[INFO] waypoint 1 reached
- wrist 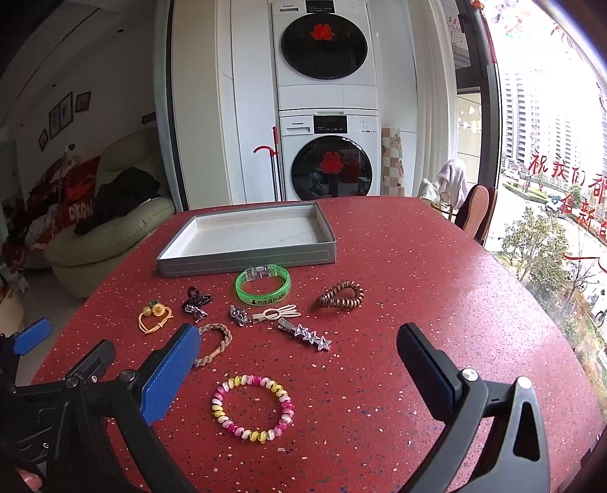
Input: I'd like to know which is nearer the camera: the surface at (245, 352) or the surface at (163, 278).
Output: The surface at (245, 352)
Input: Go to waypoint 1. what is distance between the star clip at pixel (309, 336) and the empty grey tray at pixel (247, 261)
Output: 6.5 inches
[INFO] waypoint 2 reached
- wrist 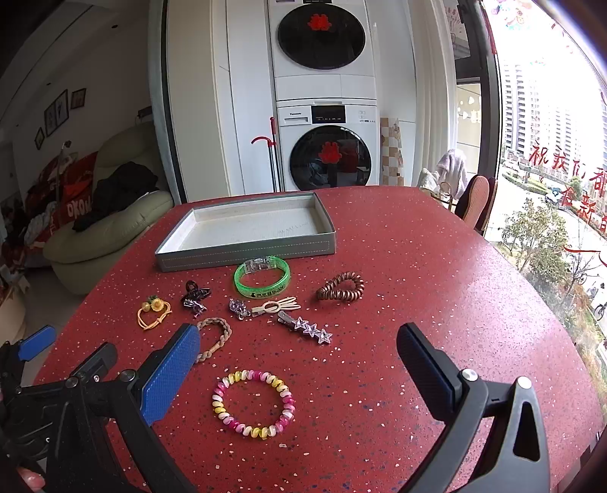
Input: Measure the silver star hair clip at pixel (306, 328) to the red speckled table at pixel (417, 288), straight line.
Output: 6.1 inches
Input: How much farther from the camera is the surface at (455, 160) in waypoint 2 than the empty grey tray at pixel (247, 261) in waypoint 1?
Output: 16.0 inches
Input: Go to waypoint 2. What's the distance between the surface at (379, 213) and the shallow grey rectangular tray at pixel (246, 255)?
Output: 11.9 inches
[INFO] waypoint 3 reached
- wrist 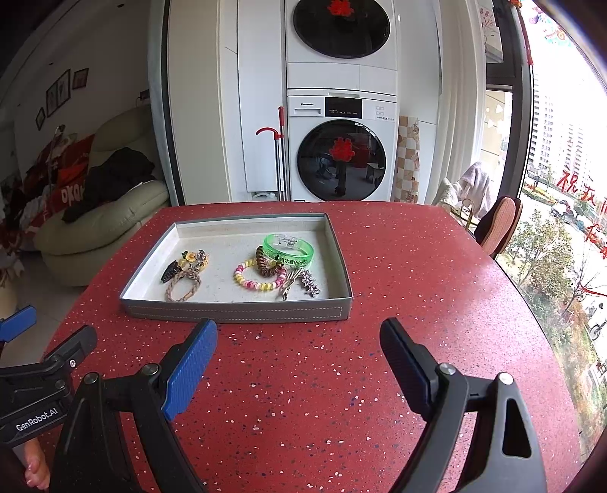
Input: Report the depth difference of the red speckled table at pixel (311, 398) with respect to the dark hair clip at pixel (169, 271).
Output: -5.1 inches
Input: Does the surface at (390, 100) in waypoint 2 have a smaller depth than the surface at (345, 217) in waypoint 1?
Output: No
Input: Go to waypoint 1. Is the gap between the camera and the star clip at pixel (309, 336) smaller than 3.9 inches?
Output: No
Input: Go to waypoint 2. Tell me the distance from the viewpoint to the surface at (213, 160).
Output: 41.3 inches
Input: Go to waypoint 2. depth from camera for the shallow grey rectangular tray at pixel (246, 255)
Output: 13.4 inches
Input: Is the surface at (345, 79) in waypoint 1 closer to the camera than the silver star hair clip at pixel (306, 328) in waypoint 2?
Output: No
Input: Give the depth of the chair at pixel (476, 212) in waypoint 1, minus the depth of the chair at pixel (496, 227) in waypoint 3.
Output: 4.4 inches
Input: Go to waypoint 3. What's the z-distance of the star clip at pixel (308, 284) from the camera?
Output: 11.6 inches
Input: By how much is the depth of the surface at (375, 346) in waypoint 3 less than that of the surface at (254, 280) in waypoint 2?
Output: 3.5 inches
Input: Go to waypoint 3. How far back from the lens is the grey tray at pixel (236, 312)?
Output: 9.5 inches
